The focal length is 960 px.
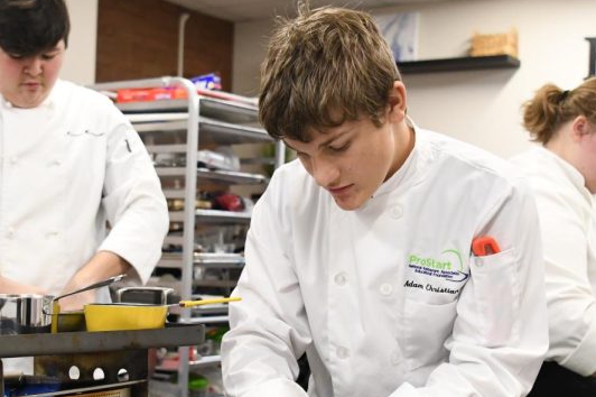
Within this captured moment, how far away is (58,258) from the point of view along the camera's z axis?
259 centimetres

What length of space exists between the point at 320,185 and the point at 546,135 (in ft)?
4.18

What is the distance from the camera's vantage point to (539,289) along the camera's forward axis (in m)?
1.65

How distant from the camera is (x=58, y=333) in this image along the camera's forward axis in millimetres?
1433

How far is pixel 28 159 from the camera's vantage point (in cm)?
258

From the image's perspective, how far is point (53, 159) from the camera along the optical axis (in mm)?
2595

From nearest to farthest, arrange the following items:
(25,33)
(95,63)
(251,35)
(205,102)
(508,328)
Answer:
(508,328) < (25,33) < (205,102) < (95,63) < (251,35)

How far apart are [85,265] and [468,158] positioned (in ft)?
4.18

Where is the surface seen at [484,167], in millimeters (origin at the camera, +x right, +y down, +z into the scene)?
(326, -54, 1664)

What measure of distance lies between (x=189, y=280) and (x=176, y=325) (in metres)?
2.95

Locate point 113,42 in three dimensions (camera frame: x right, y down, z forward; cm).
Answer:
(-131, -111, 703)

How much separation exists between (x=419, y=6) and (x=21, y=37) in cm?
534

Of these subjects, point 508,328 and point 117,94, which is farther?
point 117,94

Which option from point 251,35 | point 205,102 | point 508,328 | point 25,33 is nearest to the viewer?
point 508,328

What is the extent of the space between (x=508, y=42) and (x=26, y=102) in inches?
191

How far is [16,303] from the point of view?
4.71 feet

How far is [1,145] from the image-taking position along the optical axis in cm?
256

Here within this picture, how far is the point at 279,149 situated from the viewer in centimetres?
536

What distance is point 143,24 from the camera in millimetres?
7297

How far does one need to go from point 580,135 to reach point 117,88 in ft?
9.96

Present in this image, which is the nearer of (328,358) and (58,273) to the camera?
(328,358)

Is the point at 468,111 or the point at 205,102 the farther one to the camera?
the point at 468,111

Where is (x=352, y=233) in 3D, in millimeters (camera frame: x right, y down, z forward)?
(96, 62, 1687)
